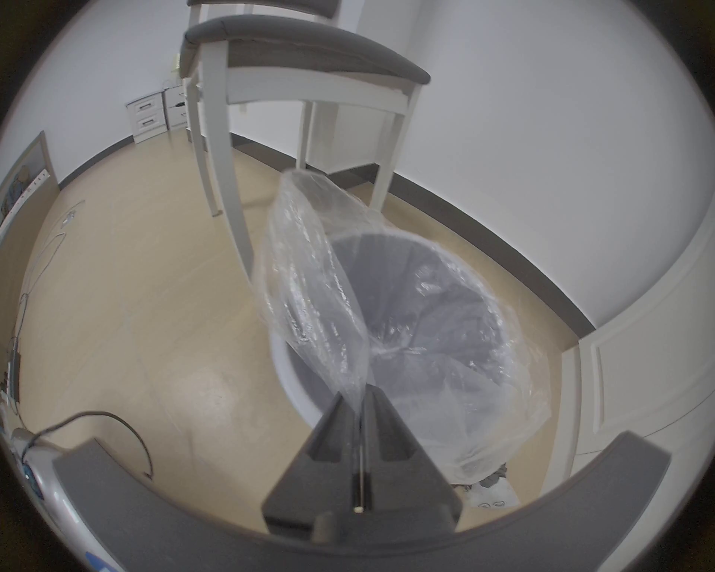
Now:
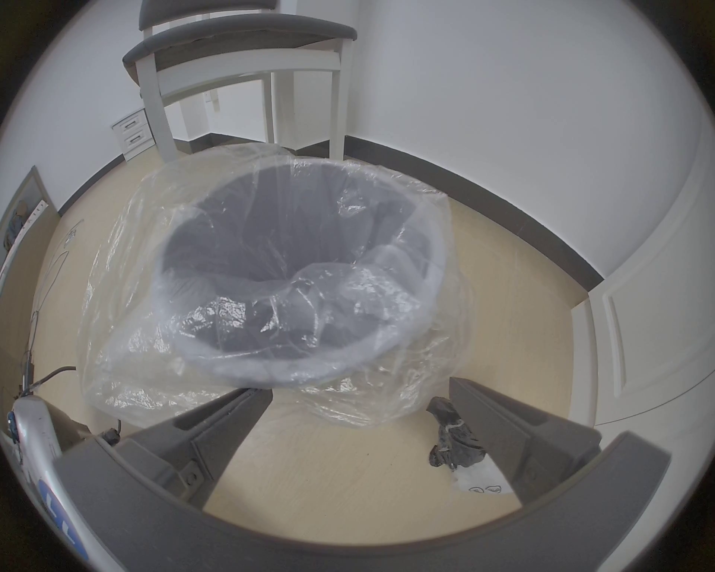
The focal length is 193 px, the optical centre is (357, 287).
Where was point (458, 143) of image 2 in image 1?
[483, 192]
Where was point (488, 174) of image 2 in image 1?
[504, 225]
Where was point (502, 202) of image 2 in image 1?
[513, 250]
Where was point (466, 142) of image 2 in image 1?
[491, 192]
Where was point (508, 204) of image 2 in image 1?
[518, 253]
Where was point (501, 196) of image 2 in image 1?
[513, 245]
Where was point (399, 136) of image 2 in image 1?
[427, 175]
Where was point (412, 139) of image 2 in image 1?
[440, 180]
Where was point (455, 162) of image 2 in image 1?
[476, 209]
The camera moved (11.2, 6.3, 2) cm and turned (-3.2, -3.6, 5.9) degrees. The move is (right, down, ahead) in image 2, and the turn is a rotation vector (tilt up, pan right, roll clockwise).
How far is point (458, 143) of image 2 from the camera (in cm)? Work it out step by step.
Same point in image 1: (483, 192)
Lens distortion: too large to triangulate
Depth ~ 51.2 cm
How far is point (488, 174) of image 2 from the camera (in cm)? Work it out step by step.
Same point in image 1: (504, 225)
Lens distortion: too large to triangulate
Depth ~ 52.7 cm
